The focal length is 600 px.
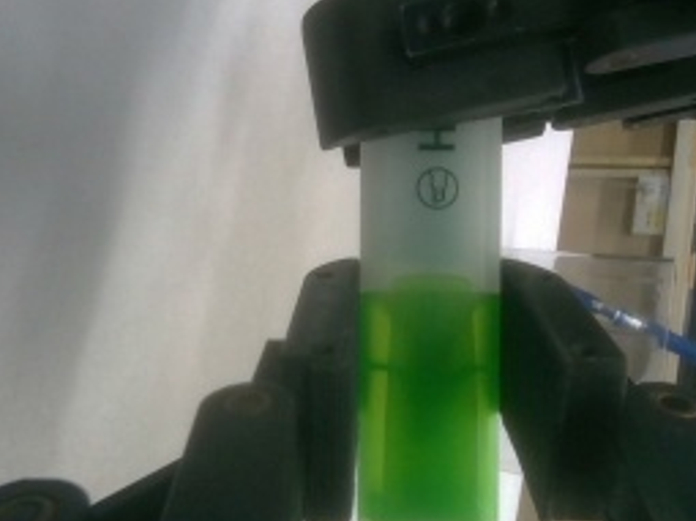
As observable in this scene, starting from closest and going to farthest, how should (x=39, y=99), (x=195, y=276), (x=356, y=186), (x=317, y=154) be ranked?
(x=39, y=99) < (x=195, y=276) < (x=317, y=154) < (x=356, y=186)

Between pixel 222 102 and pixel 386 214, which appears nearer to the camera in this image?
pixel 386 214

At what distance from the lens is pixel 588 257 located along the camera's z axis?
322 mm

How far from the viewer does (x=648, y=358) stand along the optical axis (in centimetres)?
29.2

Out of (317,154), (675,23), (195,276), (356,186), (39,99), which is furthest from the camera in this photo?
(356,186)

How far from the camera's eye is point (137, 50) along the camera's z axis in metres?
0.132

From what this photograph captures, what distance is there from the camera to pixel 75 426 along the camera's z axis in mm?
126

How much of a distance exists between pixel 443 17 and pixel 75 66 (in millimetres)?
84

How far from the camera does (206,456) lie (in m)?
0.057

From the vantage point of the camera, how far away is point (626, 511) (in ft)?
0.204

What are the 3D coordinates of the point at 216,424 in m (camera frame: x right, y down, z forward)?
(-0.013, 0.017, 0.062)

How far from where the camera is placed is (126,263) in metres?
0.134

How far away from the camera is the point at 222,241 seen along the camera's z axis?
0.523ft

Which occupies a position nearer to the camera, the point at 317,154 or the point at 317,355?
the point at 317,355

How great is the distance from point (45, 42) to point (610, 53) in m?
0.101

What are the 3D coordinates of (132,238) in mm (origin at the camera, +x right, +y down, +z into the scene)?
(-48, -5, 135)

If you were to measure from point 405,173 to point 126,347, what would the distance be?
0.283 feet

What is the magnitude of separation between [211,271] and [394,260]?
0.286 feet

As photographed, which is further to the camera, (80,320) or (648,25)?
(80,320)

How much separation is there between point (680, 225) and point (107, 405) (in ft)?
5.307

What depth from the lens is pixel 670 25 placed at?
0.061 meters

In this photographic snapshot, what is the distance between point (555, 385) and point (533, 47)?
4.0 cm

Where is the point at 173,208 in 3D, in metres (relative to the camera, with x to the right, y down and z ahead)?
(-0.042, -0.012, 0.144)
